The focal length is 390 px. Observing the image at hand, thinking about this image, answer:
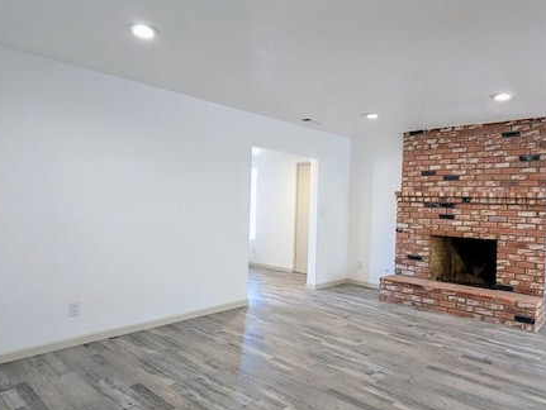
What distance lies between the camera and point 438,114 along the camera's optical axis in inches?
173

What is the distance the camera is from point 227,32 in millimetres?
2583

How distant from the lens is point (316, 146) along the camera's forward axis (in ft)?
19.0

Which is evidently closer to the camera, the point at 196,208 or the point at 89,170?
the point at 89,170

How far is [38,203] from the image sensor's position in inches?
132

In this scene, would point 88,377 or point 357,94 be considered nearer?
point 88,377

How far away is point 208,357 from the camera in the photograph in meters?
3.27

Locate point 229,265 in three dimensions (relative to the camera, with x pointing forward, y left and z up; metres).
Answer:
(4.74, 0.50, -0.72)

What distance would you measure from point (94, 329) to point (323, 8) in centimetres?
329

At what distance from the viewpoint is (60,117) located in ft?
11.3

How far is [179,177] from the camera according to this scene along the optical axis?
13.9 feet

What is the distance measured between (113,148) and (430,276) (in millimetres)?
4239

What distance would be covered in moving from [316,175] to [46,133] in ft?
11.8

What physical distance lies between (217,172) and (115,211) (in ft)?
3.99

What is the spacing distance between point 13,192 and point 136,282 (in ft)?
4.30

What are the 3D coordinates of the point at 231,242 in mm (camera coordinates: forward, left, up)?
(4717, 483, -446)

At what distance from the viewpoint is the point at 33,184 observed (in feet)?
10.9

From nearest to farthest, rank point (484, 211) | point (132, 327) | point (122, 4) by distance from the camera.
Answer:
1. point (122, 4)
2. point (132, 327)
3. point (484, 211)

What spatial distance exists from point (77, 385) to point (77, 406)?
1.03 ft

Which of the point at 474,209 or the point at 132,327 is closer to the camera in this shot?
the point at 132,327

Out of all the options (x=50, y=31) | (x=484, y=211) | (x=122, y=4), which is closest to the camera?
(x=122, y=4)

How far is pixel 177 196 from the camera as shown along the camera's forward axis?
13.9ft

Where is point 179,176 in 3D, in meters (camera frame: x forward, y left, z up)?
(4.23, 0.98, 0.31)
